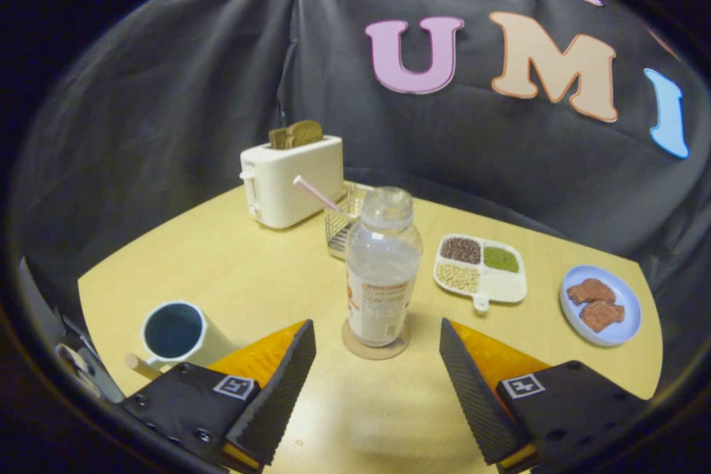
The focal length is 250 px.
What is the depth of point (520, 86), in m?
0.449
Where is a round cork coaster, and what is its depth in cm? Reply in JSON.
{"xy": [375, 352], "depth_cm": 25.6}
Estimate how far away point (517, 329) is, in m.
0.284
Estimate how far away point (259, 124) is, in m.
0.818
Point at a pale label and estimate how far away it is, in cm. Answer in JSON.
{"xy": [382, 309], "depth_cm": 20.3}
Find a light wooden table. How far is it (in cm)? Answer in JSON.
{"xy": [235, 266], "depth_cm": 37.5}
